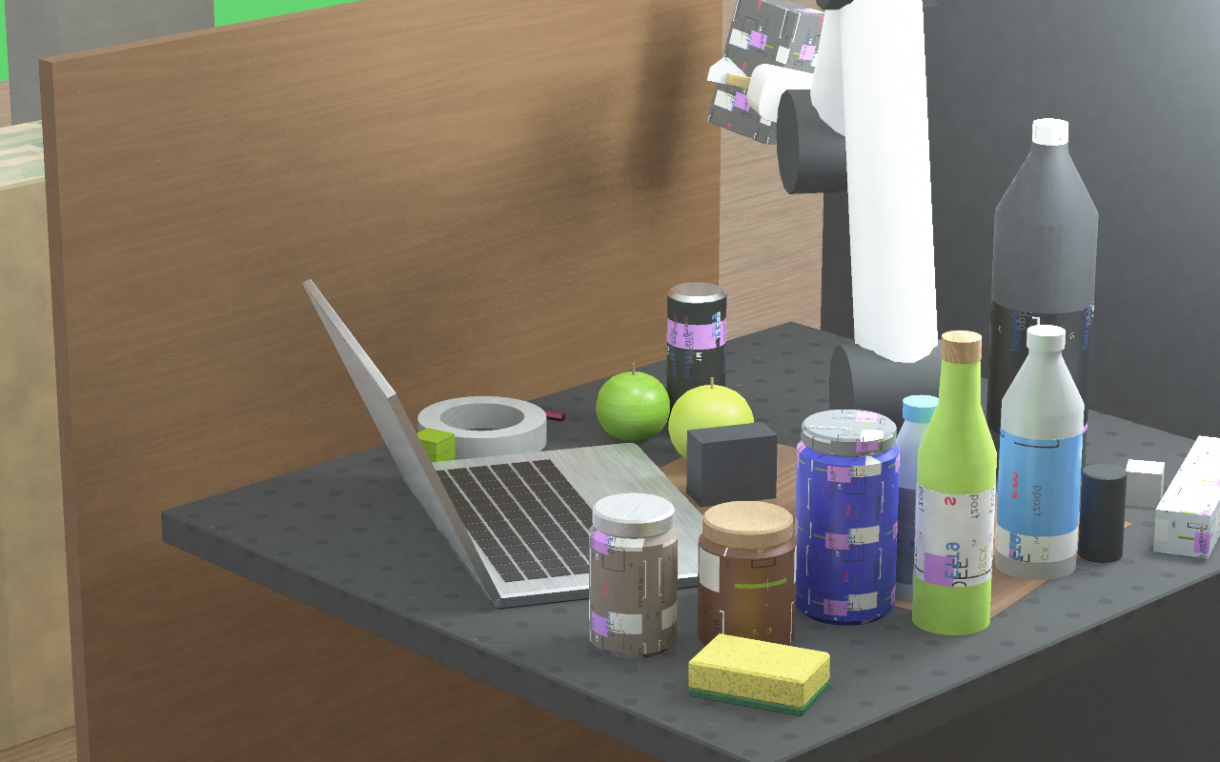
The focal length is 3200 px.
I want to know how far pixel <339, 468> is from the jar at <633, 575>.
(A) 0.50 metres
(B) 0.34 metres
A
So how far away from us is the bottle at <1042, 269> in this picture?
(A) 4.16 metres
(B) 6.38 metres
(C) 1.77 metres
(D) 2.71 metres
D
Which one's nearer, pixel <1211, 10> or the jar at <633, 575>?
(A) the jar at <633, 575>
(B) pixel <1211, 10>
A
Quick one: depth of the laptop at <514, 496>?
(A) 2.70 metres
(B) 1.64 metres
A
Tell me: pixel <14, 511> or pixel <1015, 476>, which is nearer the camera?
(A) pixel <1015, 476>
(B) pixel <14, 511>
A
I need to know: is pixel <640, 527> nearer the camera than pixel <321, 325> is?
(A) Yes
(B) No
A
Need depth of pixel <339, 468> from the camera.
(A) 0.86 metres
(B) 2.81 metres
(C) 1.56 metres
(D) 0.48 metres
B
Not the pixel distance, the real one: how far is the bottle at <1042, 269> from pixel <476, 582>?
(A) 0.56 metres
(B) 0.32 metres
A
